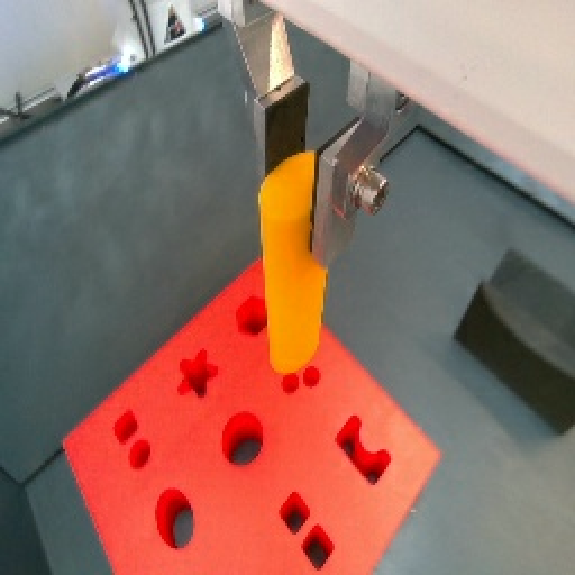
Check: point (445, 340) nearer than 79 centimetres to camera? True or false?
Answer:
true
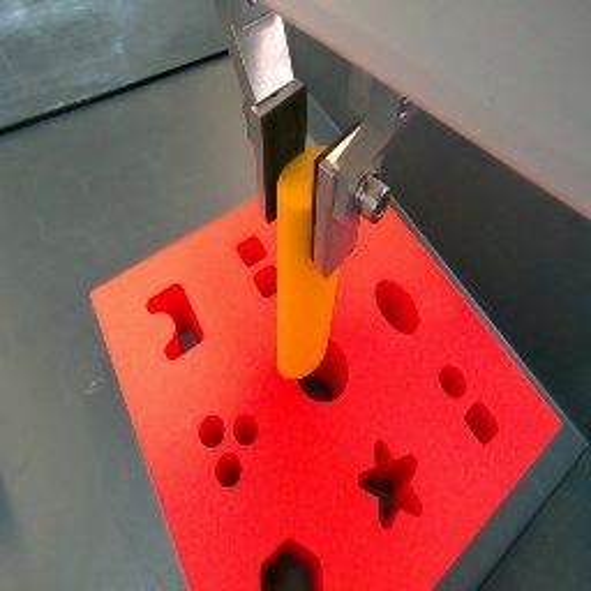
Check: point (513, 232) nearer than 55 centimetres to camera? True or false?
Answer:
true
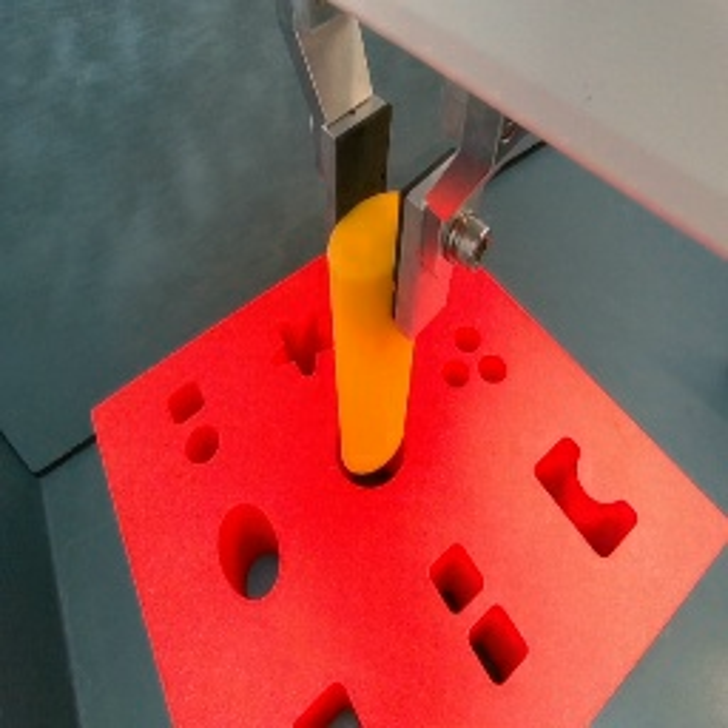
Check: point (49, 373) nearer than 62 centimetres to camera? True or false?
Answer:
true
